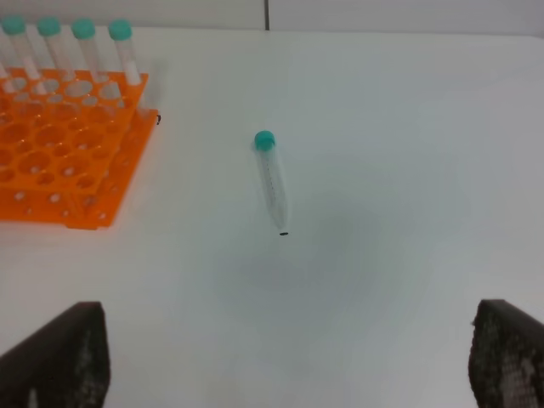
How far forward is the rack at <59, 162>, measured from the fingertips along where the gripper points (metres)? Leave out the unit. 0.349
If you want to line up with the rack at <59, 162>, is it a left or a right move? left
